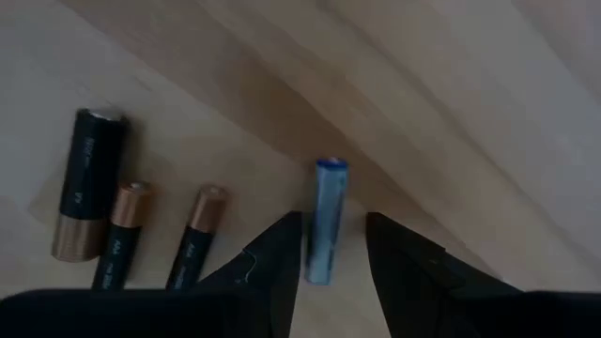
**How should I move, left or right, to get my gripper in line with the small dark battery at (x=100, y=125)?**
left

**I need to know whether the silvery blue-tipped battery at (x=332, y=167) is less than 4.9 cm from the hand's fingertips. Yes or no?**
yes

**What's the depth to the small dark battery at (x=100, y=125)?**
around 8.7 cm

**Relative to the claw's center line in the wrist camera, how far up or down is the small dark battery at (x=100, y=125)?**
up 3.8 cm

